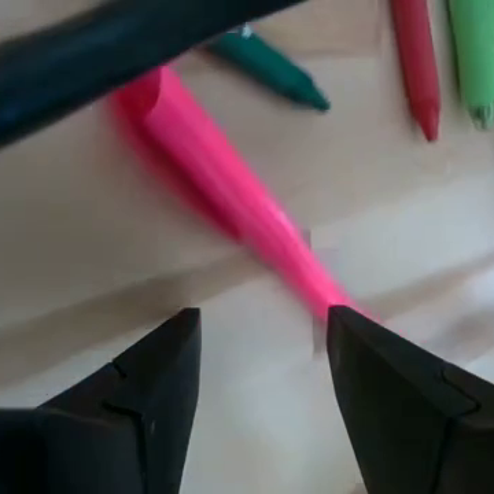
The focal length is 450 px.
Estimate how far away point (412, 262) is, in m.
0.16
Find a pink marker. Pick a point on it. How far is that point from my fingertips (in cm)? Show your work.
Where the fingertips would meet: pixel (268, 328), depth ≈ 11.0 cm
Pink marker: pixel (221, 190), depth ≈ 10.0 cm
Ahead = object depth − fingertip depth = 10.0 − 11.0 = -1.0 cm
Right of the fingertips ≈ -1.1 cm
Down from the fingertips ≈ -3.3 cm
Total distance = √(ahead² + right² + down²) = √((-1.0)² + (-1.1)² + (-3.3)²) = 3.6 cm
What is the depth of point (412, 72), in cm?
12.5
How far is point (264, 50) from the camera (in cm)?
9.7
